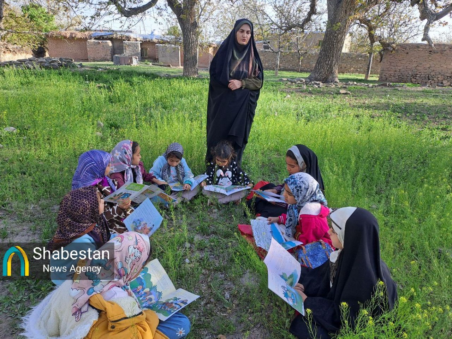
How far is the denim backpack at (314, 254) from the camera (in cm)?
263.1
